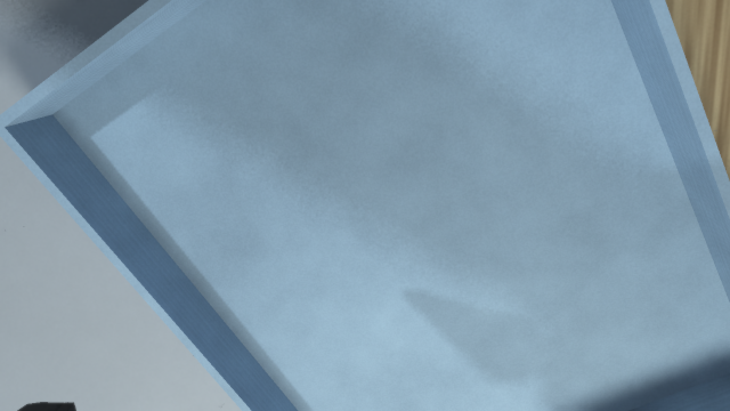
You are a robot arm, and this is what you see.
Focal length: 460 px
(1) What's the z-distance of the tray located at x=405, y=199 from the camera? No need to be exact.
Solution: Approximately 18 centimeters
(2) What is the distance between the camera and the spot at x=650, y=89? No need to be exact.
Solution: Approximately 16 centimeters
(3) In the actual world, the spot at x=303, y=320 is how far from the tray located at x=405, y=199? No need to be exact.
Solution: Approximately 7 centimeters
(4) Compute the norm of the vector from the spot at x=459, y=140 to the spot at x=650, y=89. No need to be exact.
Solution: Approximately 7 centimeters
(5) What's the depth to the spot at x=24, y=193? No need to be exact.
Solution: Approximately 20 centimeters
